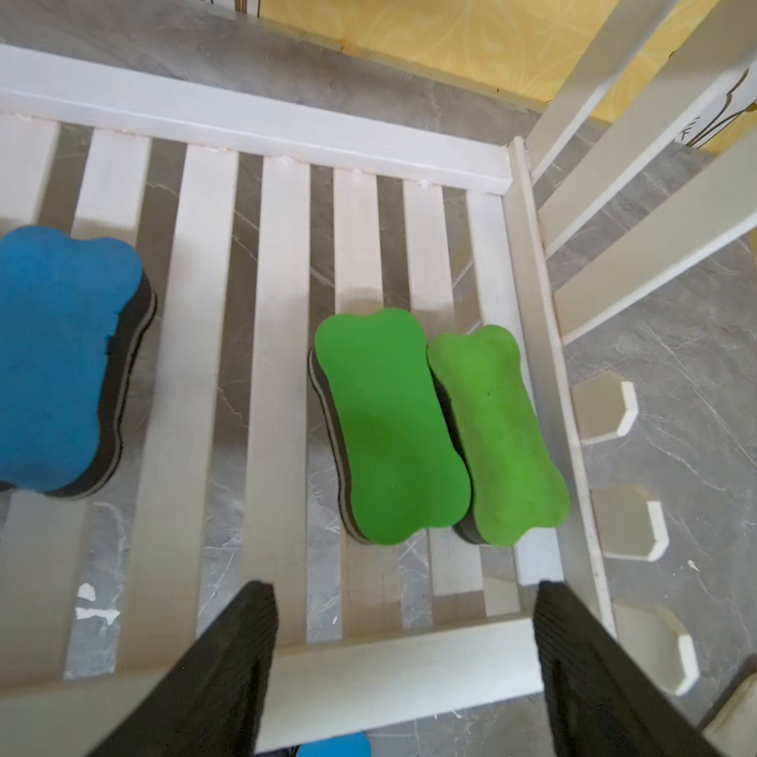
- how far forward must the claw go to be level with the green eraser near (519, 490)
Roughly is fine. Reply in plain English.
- 5 cm along the approach axis.
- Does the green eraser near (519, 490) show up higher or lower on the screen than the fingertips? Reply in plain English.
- The green eraser near (519, 490) is higher in the image.
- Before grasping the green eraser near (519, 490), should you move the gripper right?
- Yep
